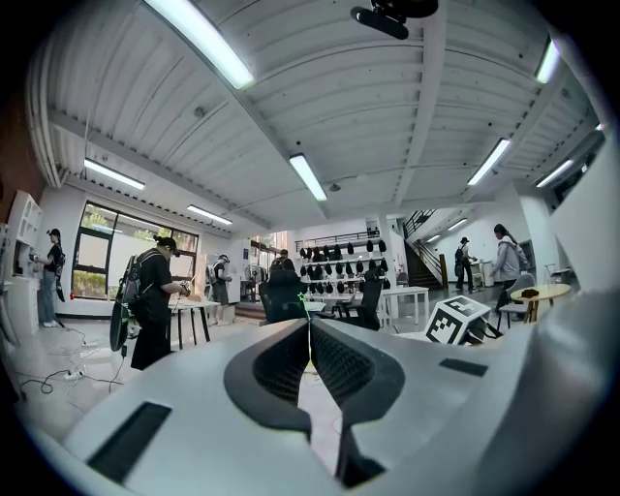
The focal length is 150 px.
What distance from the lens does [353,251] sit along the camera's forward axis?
3314 mm

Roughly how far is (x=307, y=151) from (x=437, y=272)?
6.105 m

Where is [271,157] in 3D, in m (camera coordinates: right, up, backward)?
(-0.621, 1.499, -2.146)

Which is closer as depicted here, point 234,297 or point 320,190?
point 320,190

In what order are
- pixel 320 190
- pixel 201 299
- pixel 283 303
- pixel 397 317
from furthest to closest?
1. pixel 397 317
2. pixel 320 190
3. pixel 201 299
4. pixel 283 303

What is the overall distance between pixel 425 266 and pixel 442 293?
4.176 feet

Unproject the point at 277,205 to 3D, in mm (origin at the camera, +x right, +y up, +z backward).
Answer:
(-859, 1142, -3799)

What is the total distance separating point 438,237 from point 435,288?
2.133m

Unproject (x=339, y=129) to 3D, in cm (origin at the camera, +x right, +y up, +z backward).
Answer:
(41.6, 165.3, -168.1)

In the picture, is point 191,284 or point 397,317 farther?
point 191,284

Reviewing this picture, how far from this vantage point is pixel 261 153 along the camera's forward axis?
6.705 ft

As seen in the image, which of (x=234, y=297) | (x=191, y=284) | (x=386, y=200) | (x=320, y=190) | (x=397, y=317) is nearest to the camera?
(x=320, y=190)

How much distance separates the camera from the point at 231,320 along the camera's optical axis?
11.192 feet

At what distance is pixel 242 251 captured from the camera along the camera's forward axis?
18.342 ft

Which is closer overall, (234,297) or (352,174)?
(352,174)

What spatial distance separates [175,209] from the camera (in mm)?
3341

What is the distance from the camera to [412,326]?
2.385 metres

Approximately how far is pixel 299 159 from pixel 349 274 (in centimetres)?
253.2

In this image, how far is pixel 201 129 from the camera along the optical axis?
1388 mm

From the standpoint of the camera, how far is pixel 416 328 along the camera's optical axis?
2262 mm

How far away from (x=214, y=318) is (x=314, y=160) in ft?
13.906

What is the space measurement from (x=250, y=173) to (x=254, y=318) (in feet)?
12.805

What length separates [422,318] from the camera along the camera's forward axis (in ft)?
8.871
